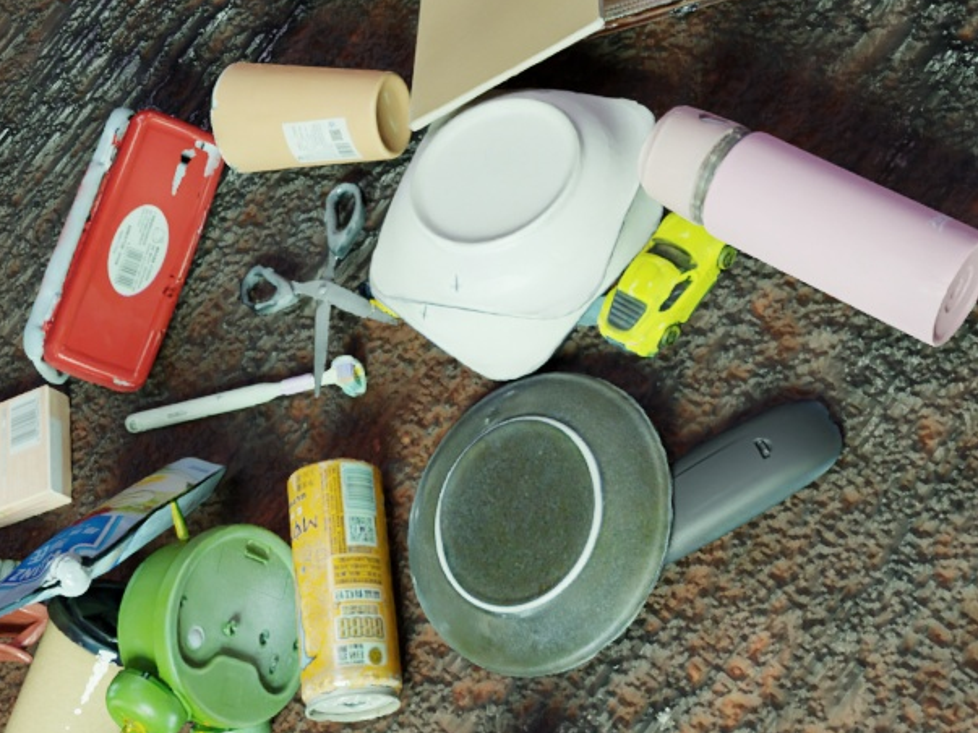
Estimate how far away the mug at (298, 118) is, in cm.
102.8
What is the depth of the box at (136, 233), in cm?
107.6
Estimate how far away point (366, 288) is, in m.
0.926
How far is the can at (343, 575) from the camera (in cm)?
87.9
